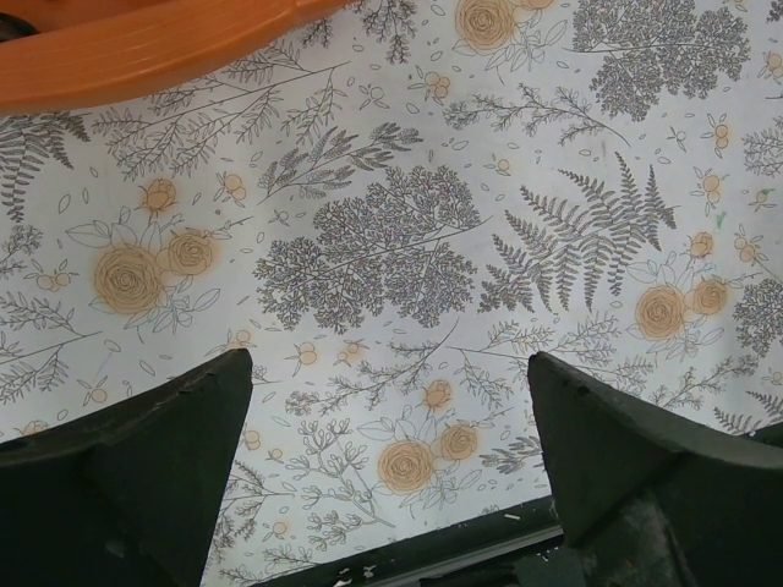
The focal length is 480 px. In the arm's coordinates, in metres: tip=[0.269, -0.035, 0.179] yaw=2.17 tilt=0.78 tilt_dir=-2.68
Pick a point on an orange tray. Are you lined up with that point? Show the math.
Orange tray: at (147, 49)
Going straight down, the gripper lands at: (355, 302)
Error right in the image ≈ -0.088 m
Error up in the image ≈ 0.109 m
Image right, in the arm's axes = (cos(yaw), sin(yaw)) = (cos(2.17), sin(2.17)) = (-0.564, 0.826)
Image up, in the arm's axes = (-sin(yaw), cos(yaw)) = (-0.826, -0.564)
Move = error right * image right + error up * image up = -0.088 * (-0.564, 0.826) + 0.109 * (-0.826, -0.564) = (-0.040, -0.134) m
Target = tip + move = (0.269, -0.035) + (-0.040, -0.134) = (0.229, -0.169) m
Length of the move = sqrt((-0.040)^2 + (-0.134)^2) = 0.140 m
Lined up (within 0.02 m)? 0.140 >= 0.02, so no
